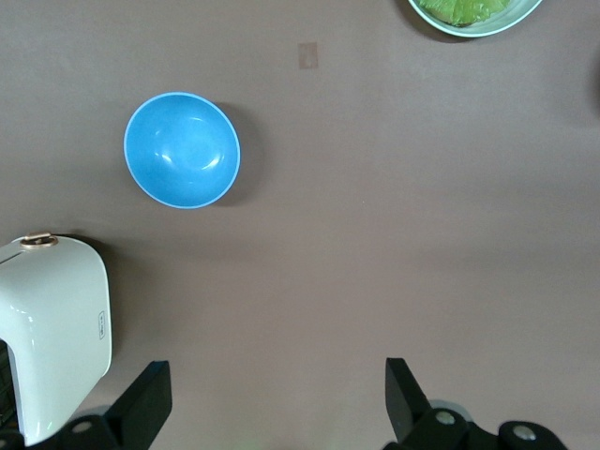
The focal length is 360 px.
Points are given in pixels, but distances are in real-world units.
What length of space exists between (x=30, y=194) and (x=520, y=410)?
2.744ft

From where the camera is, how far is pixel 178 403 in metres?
0.598

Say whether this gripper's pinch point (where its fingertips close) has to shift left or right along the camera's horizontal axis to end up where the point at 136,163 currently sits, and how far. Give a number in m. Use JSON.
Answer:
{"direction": "left", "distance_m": 0.190}

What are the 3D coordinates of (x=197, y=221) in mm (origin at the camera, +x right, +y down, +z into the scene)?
(-148, -10, 509)

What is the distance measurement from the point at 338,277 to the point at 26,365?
1.266ft

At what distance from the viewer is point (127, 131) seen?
1.366ft

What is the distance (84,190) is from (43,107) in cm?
11.4

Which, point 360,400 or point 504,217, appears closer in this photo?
point 504,217

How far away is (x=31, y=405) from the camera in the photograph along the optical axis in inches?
15.60

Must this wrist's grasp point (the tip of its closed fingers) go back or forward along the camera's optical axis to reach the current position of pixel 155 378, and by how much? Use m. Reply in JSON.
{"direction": "back", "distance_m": 0.030}

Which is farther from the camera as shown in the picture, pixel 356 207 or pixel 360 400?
pixel 360 400

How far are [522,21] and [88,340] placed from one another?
0.685 meters

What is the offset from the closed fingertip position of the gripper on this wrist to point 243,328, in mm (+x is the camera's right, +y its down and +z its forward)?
(-81, 91, 395)

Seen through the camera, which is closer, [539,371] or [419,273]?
[419,273]

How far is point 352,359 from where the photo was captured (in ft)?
1.900

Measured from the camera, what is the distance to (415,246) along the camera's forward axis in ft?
1.725

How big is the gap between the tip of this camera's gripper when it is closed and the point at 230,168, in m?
0.326

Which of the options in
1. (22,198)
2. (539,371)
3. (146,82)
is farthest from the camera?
(539,371)

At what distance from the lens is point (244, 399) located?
598mm

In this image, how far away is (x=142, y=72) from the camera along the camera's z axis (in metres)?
0.452

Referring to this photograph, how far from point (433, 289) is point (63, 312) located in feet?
1.622

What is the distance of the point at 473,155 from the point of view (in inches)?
19.30

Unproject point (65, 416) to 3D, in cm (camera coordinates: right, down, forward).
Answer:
(-29.3, 23.1, 44.4)

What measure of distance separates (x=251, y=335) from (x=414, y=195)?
1.053 feet

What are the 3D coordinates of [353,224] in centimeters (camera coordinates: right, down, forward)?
(7.2, -0.6, 51.4)

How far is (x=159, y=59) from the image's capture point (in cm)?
44.8

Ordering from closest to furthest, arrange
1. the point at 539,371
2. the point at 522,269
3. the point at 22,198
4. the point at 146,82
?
the point at 146,82
the point at 22,198
the point at 522,269
the point at 539,371
